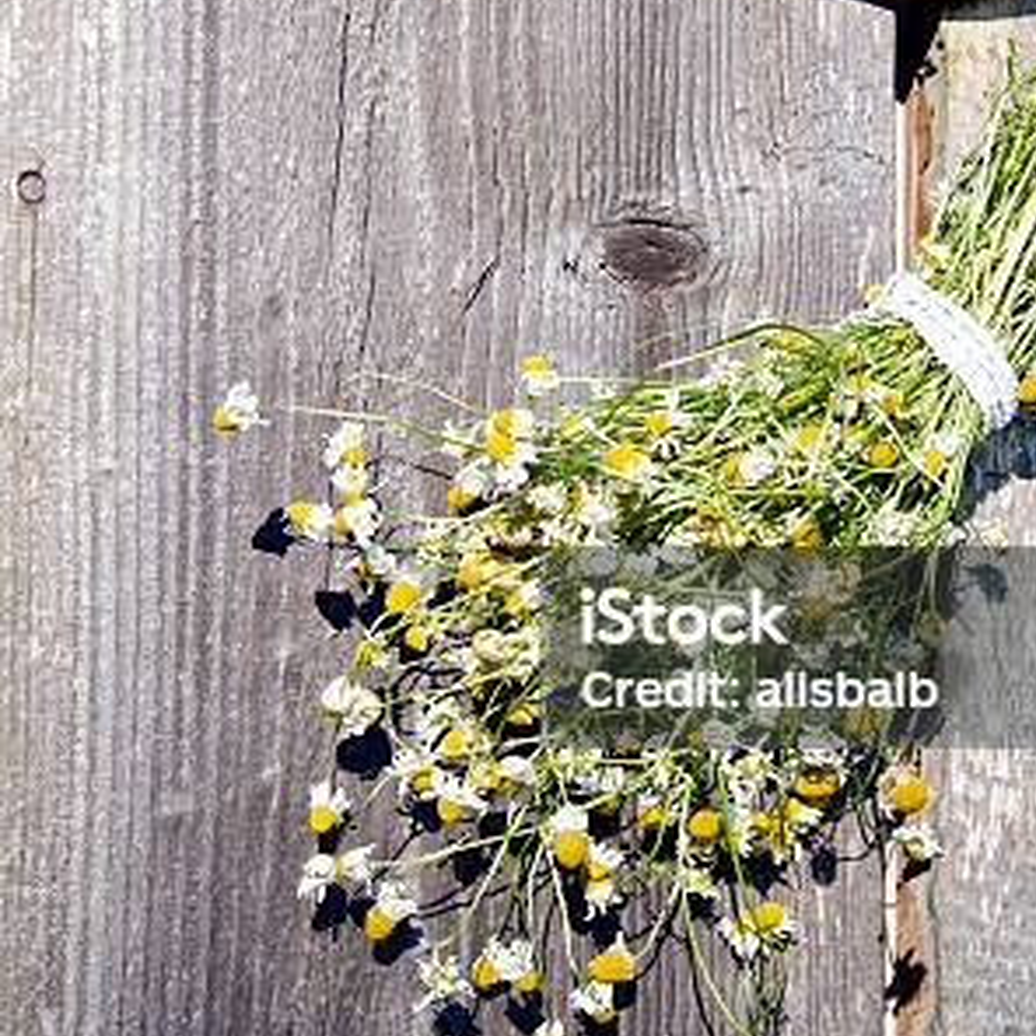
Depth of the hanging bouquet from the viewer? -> 778 millimeters.
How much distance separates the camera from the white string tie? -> 779 millimeters.
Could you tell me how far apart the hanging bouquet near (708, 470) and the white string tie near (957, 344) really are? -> 62 millimeters.
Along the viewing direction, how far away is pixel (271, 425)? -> 802 millimeters.
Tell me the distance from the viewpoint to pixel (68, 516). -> 797 millimeters.
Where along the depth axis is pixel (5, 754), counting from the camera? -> 791 millimeters.
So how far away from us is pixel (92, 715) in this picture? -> 794 millimeters.
